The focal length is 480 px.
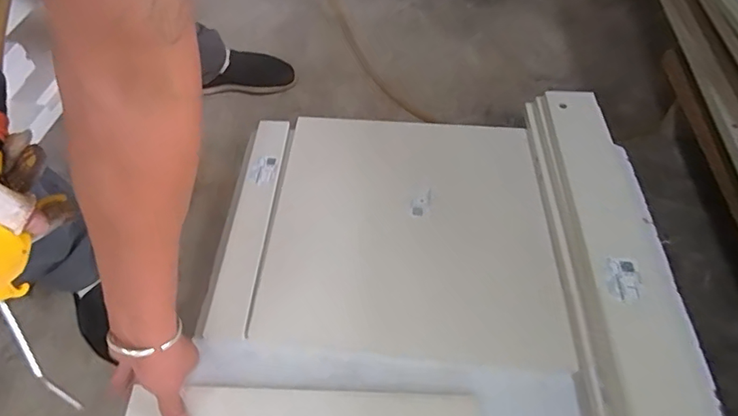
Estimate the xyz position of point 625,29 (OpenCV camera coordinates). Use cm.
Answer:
(54.2, -38.0, 106.1)

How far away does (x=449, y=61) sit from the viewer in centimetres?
106.9

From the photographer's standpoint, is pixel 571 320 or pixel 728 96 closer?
pixel 571 320

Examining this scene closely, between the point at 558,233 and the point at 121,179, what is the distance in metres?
0.523

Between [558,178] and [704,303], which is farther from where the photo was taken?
[704,303]

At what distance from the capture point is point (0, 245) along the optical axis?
13.78 inches

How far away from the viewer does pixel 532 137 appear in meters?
0.756

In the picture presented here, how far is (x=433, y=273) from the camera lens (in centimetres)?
63.2

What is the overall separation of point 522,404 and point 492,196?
28.1 cm

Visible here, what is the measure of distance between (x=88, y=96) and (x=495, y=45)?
3.175ft

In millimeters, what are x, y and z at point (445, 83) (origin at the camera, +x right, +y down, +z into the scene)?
(160, -268, 1036)

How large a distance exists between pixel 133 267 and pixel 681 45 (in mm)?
954

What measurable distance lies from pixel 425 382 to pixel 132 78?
446 mm

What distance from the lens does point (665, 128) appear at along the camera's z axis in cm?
92.6

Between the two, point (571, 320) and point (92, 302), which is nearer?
point (571, 320)

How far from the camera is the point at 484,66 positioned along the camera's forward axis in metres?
1.067

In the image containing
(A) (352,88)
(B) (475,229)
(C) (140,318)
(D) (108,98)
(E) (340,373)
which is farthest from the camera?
(A) (352,88)

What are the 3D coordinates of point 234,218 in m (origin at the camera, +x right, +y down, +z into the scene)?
(-0.196, 0.014, 0.677)

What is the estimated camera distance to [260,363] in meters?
0.555

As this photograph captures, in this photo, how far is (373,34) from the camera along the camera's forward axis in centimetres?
114.1

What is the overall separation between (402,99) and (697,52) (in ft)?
1.626

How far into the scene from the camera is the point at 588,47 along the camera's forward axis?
3.660 feet

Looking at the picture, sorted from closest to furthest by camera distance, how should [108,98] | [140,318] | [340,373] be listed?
[108,98] → [140,318] → [340,373]
